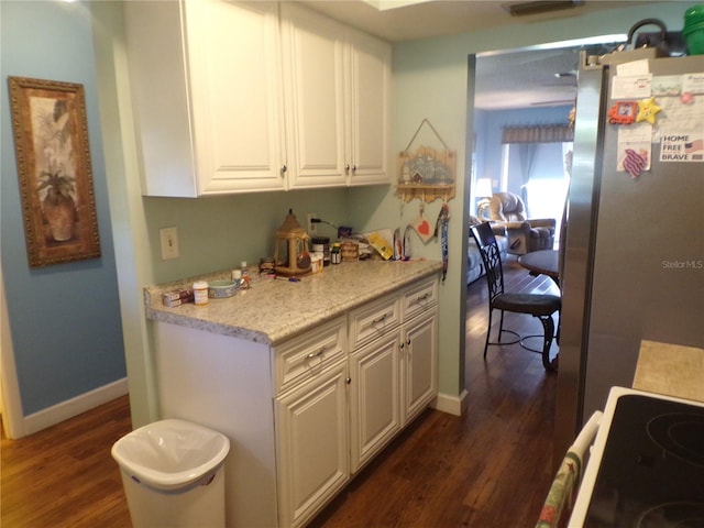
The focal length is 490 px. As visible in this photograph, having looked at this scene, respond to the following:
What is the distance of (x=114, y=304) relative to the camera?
3.06 m

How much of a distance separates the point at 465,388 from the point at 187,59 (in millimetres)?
2502

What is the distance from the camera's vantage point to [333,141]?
7.79 ft

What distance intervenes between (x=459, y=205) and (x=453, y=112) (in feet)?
1.61

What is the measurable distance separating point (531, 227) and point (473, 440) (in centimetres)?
569

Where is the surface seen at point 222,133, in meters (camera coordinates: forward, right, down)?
(1.82, -0.48, -0.48)

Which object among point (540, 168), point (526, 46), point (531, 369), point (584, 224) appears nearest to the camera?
point (584, 224)

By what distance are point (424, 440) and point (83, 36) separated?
9.58 feet

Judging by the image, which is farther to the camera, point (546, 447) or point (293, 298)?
point (546, 447)

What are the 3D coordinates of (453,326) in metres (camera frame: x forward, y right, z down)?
(2.86, 0.59, 0.36)

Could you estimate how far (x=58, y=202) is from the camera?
8.98 feet

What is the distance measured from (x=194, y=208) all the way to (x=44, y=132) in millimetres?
1176

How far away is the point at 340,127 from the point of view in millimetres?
2408

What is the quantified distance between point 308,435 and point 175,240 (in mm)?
956

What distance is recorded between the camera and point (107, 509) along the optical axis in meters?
2.13

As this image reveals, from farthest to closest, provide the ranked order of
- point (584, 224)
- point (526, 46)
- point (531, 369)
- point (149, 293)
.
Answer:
point (531, 369), point (526, 46), point (149, 293), point (584, 224)

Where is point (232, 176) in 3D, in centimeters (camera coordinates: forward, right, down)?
(188, -45, -33)

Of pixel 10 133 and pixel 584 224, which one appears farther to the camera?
pixel 10 133

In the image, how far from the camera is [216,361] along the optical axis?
1.79m

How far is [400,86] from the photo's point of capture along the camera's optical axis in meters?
2.77

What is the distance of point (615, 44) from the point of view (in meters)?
2.34

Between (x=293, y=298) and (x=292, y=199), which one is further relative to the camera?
(x=292, y=199)

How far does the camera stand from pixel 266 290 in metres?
2.12
